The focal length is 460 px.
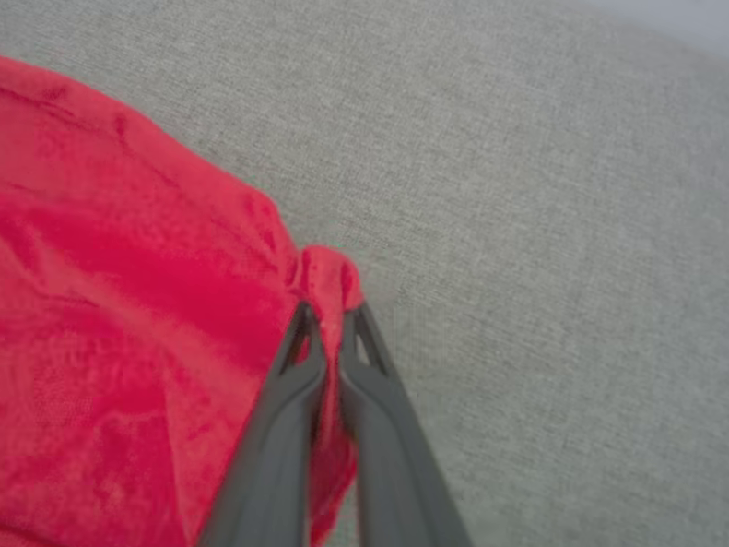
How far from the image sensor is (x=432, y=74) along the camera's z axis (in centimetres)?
21.2

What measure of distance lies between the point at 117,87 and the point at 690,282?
252 millimetres

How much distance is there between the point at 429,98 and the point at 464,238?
7.0cm

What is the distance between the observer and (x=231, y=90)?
7.51 inches

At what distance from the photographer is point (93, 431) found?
139 millimetres

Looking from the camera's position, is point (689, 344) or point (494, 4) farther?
point (494, 4)

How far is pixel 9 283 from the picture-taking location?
0.15 metres

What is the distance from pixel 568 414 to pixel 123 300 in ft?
0.54

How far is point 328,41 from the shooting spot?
210mm

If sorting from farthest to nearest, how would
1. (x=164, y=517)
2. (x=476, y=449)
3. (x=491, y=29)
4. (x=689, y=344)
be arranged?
(x=491, y=29) → (x=689, y=344) → (x=476, y=449) → (x=164, y=517)

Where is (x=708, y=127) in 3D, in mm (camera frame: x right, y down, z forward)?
(169, -72, 232)

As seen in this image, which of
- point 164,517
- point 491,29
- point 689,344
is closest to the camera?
point 164,517

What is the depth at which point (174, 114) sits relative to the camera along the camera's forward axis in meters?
0.18

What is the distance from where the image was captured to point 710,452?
17.1 cm

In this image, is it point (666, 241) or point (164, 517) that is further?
point (666, 241)

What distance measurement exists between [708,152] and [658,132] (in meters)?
0.03

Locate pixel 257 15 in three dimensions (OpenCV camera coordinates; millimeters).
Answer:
(-51, -123, 211)

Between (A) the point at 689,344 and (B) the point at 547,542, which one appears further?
(A) the point at 689,344

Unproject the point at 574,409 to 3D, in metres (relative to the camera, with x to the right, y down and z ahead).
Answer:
(0.075, 0.049, 0.167)

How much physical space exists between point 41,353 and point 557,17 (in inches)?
11.36

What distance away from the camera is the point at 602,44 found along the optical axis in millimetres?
245

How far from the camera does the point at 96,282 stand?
15.4cm

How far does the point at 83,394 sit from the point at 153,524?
49 mm
